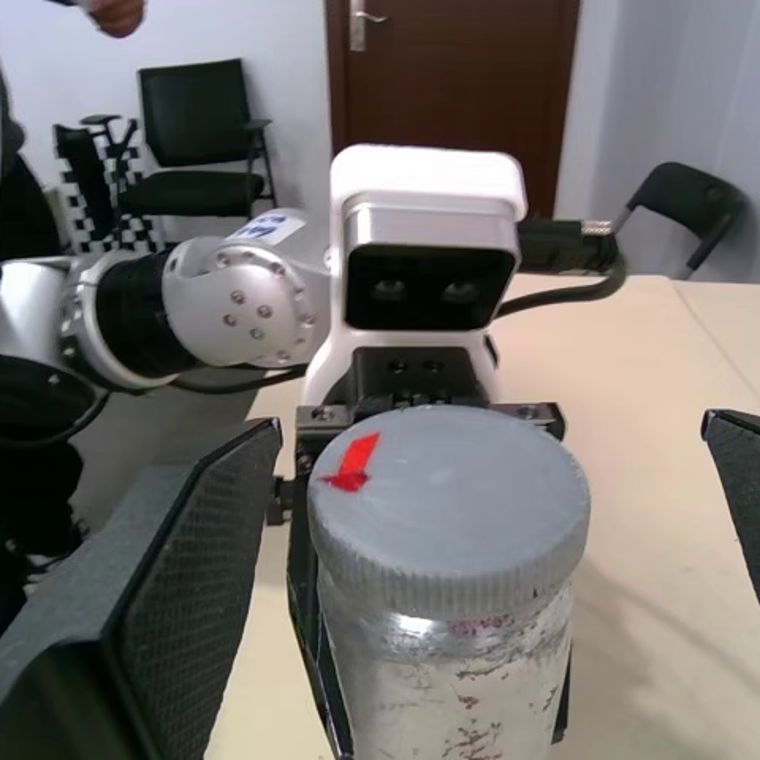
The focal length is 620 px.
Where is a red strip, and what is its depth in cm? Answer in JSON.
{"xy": [350, 478], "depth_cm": 9.9}
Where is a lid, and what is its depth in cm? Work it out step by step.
Location: (452, 510)
Endpoints: (311, 512), (589, 512)
Size in pixels = 589 - 311 = 278 px
Real size ≈ 4.2 cm
Distance from the camera = focal length × real size / size in pixels = 620 × 4.2 / 278 = 9.4 cm
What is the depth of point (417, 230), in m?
0.140
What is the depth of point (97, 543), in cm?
6.4
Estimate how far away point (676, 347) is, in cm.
54.6
